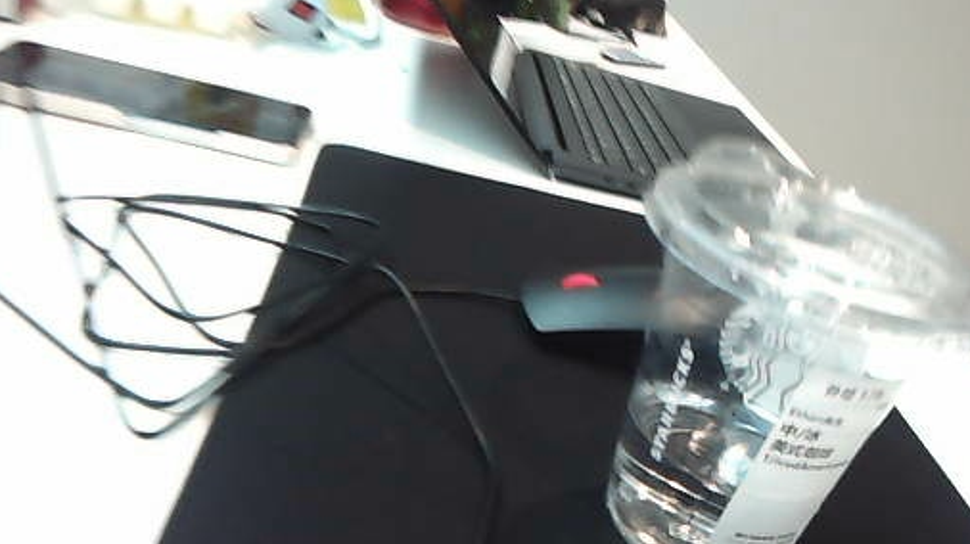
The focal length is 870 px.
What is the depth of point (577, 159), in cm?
54.4
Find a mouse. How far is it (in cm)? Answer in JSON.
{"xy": [581, 299], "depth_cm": 36.5}
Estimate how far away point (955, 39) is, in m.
2.09
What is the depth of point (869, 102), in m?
2.15
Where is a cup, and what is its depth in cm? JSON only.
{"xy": [773, 401], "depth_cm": 22.1}
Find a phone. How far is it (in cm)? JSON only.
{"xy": [133, 96], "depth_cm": 45.2}
